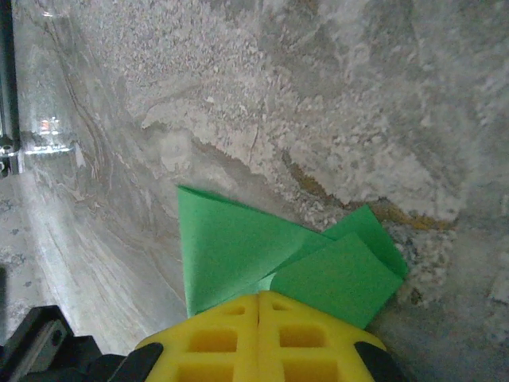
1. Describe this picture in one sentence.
Yellow gripper fingers with black parts are at a folded green piece of what looks like paper lying on a grey, marbled surface.
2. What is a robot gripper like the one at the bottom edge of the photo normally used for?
It is used to grasp and move objects.
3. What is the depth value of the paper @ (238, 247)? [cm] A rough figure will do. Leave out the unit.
10
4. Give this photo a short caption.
Yellow gripper at folded green paper
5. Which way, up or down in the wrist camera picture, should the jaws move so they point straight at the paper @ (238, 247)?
up
